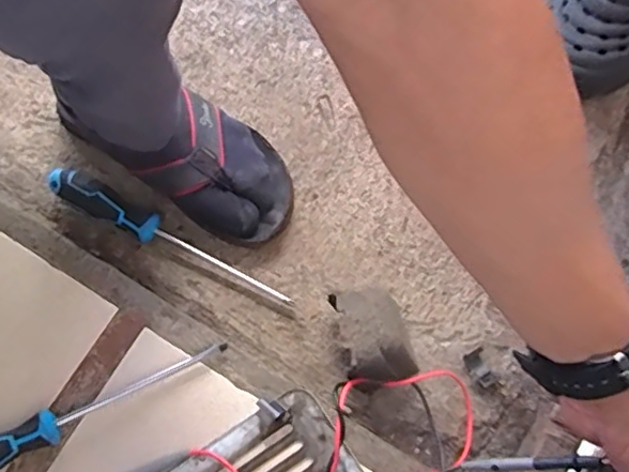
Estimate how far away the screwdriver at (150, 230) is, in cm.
58.3
